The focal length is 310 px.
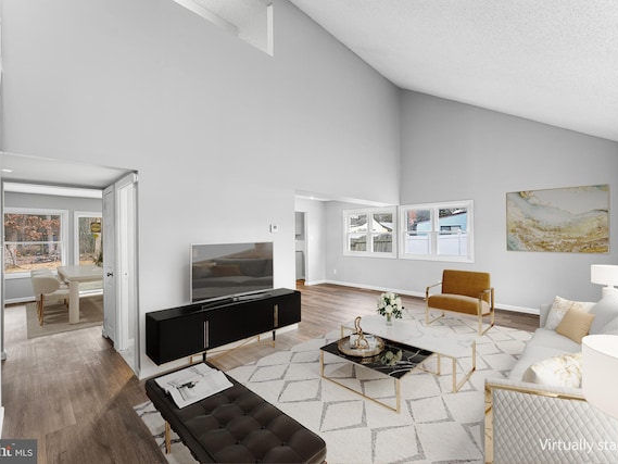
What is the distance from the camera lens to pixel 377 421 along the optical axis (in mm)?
2445

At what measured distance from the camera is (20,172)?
3.27 metres

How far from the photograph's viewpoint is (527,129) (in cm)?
530

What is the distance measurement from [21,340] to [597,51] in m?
7.05

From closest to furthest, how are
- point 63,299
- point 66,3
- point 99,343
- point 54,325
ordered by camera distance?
point 66,3
point 99,343
point 54,325
point 63,299

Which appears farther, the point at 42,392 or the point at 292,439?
the point at 42,392

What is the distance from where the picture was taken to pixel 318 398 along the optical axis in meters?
2.79

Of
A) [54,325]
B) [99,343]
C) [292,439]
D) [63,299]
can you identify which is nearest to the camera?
[292,439]

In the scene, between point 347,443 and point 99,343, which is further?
point 99,343

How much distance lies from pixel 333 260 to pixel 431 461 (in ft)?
21.6

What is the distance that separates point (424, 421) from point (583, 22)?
10.3ft

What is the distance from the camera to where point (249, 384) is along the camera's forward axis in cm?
307

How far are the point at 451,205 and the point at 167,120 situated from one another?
5.37 metres

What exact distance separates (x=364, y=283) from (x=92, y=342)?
18.7 ft

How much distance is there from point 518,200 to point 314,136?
3.77m

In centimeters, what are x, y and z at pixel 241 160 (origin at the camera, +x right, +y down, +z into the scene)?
(-90, -97, 413)

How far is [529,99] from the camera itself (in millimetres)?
4095

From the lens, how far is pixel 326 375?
319 centimetres

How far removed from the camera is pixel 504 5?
7.96 ft

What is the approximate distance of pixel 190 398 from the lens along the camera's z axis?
2.01 metres

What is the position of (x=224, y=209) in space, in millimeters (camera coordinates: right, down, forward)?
(-1091, -295, 3963)

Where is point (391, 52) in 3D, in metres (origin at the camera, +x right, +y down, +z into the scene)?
(1.32, -2.87, 4.92)

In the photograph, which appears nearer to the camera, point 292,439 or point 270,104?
point 292,439
